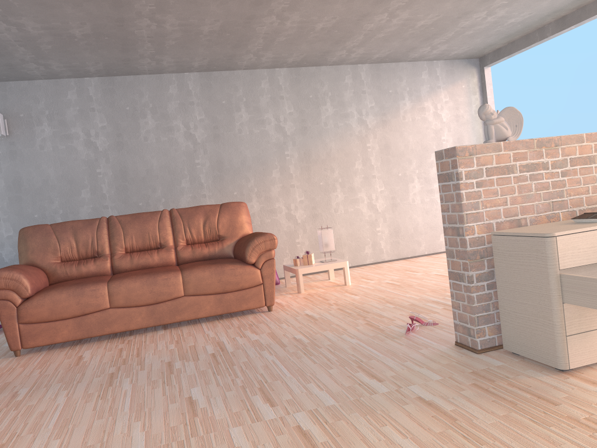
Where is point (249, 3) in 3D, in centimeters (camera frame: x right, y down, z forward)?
(-39, -173, 406)

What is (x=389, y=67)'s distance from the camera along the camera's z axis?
6.47m

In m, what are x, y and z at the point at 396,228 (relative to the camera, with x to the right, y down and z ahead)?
(1.23, 0.06, 6.51)

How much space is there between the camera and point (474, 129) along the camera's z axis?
681cm

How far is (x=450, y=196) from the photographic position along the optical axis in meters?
2.68

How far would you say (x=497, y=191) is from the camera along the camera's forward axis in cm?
265

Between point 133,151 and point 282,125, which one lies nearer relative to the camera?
point 133,151

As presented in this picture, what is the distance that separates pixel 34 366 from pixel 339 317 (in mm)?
2122

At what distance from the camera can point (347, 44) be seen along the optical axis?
18.0 feet

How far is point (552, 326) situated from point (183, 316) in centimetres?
275

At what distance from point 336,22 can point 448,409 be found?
3.75 metres

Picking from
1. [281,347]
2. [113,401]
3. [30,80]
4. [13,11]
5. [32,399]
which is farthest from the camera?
[30,80]

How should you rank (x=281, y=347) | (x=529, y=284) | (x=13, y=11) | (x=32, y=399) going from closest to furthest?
(x=529, y=284)
(x=32, y=399)
(x=281, y=347)
(x=13, y=11)

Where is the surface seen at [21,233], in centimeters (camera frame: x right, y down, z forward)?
(-243, 8, 454)

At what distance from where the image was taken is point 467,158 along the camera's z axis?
2603 millimetres

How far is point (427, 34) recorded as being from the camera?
547 centimetres

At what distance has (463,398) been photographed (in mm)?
2109

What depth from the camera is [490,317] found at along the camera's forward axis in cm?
265

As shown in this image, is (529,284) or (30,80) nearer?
(529,284)

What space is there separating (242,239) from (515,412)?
10.3 feet

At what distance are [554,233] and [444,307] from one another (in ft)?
5.31

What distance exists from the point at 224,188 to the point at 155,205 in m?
0.79
